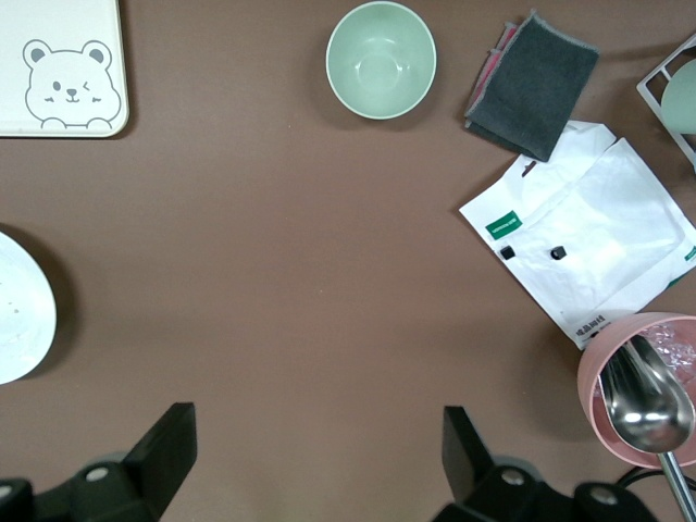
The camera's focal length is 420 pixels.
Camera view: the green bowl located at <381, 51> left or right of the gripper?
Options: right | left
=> right
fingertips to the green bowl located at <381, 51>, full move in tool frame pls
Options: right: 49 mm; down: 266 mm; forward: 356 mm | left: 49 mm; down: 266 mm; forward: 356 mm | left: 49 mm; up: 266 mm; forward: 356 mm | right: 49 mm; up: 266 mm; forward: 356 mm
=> right: 49 mm; up: 266 mm; forward: 356 mm
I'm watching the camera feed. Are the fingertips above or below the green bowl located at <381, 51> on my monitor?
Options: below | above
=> below
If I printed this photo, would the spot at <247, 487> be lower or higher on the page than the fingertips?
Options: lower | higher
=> lower
